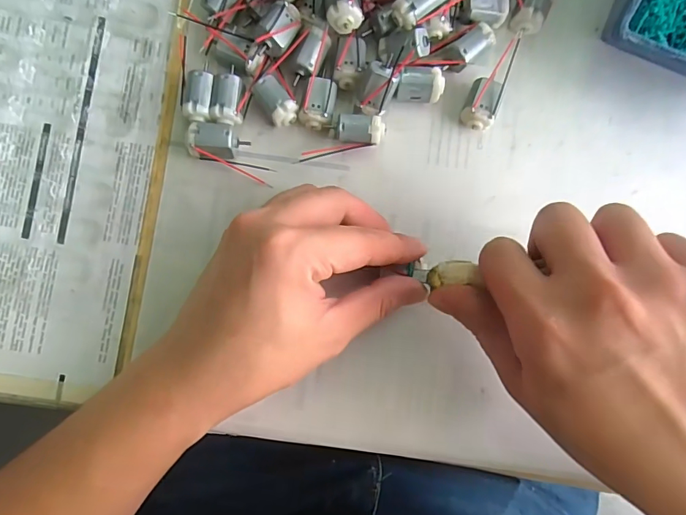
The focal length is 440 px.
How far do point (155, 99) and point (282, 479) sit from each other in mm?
301

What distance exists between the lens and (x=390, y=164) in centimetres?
26.7

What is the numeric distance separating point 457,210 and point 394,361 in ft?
0.32

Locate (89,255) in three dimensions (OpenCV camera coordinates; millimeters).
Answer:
(-147, -1, 257)

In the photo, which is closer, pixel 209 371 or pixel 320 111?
pixel 209 371

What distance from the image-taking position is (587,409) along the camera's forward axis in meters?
0.17

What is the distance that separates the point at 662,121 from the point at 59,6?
0.37 metres

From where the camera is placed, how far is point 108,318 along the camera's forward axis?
25.5cm

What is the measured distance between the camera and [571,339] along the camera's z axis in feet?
0.55

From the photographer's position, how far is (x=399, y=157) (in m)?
0.27

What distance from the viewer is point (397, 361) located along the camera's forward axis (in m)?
0.26

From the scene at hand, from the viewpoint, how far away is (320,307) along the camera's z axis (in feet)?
0.68

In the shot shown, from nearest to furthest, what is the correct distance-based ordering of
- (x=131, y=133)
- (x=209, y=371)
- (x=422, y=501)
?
(x=209, y=371) < (x=131, y=133) < (x=422, y=501)

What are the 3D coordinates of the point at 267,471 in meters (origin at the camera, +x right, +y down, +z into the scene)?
(-0.062, 0.175, 0.361)

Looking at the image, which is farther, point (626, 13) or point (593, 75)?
point (593, 75)

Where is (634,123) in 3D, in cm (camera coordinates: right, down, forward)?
(17.9, -8.2, 27.2)

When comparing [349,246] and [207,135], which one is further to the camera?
[207,135]

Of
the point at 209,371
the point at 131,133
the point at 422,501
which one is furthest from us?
the point at 422,501

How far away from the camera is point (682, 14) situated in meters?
0.24

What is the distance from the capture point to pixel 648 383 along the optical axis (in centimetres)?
16.2

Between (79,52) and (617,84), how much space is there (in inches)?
12.89

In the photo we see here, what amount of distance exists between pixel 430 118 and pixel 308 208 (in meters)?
0.11

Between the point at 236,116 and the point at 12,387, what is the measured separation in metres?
0.20
